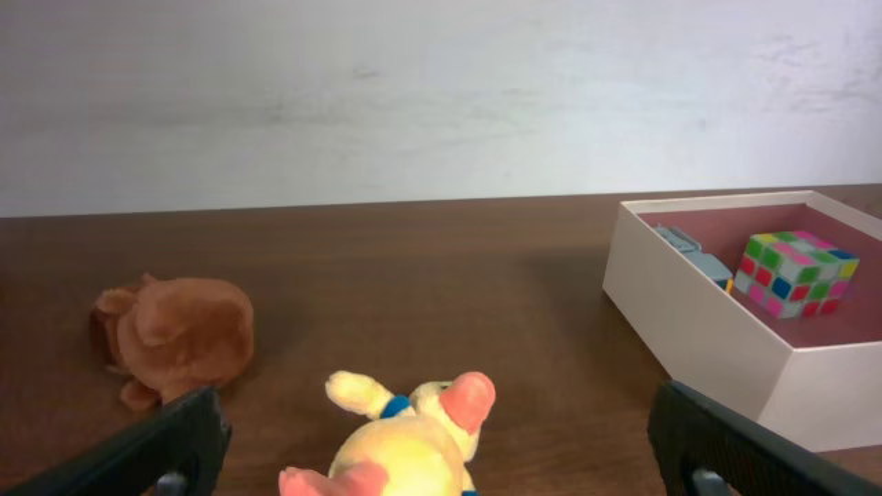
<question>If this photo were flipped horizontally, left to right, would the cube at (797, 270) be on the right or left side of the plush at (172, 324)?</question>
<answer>Left.</answer>
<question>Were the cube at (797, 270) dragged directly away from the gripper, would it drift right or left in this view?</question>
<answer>Right.</answer>
